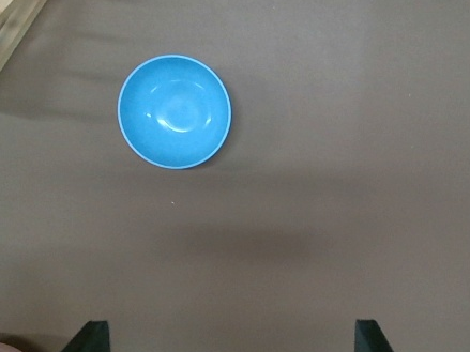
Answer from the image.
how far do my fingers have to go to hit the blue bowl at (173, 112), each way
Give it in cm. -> 10.1 cm left / 10.5 cm up / 37.5 cm forward
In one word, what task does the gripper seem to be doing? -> Reaching
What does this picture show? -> It shows an overhead view of a blue bowl on a grey-brown surface, with the dark tips of a gripper at the bottom edge.
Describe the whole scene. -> A shiny, empty blue bowl sits on a plain grey-brown surface, seen from above. Two dark gripper tips show at the bottom edge, and a piece of light wood pokes into the top left corner. A small part of a pale, rounded object is visible in the bottom left corner.
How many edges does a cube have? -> Twelve edges
